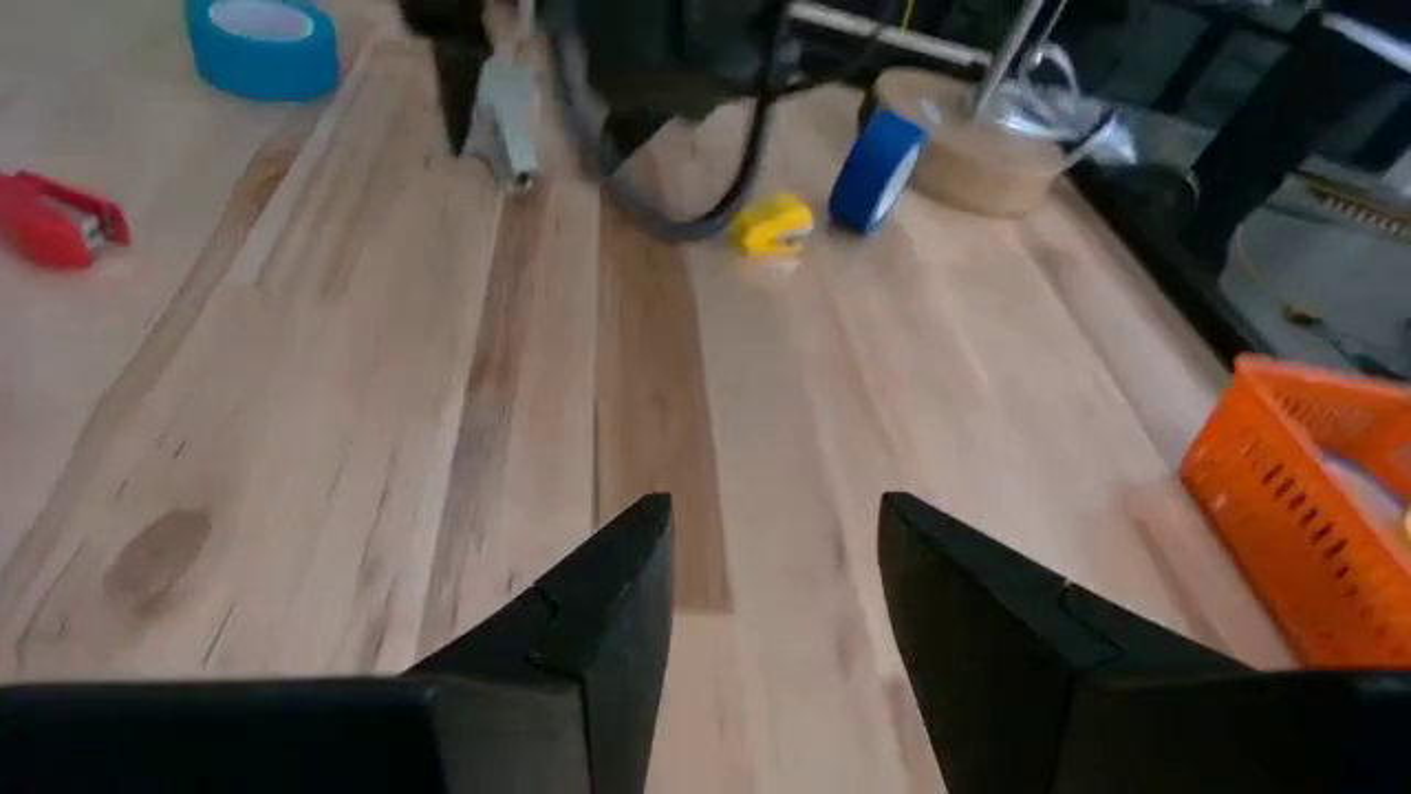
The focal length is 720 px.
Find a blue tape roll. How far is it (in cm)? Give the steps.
Position in the image: (878, 164)
Opposite edges: (847, 229), (902, 118)
Size in the image = √((902 - 847)² + (229 - 118)²) = 124 px
True size ≈ 6.1 cm
Distance = focal length · true size / size in the image = 720 · 6.1 / 124 = 35.4 cm
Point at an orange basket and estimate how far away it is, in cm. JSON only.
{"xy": [1326, 563], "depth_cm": 25.8}
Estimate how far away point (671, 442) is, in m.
0.257
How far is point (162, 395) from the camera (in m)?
0.212
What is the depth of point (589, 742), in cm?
6.1
